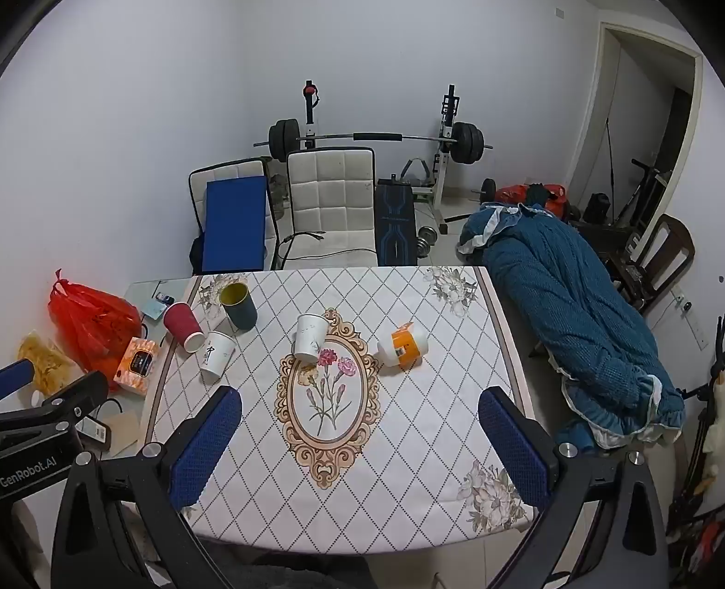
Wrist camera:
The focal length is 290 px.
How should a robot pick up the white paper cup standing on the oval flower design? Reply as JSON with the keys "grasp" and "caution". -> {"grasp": "close the jaws gently on opposite sides of the cup's wall", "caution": "use light force, as a paper cup can crush easily"}
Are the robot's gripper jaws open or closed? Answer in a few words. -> Open
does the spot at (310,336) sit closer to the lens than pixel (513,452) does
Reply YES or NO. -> NO.
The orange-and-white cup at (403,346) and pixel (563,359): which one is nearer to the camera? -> The orange-and-white cup at (403,346).
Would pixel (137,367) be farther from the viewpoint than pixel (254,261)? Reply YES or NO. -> NO.
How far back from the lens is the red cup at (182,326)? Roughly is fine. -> ~23 in.
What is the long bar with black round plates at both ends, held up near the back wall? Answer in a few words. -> A barbell on a rack
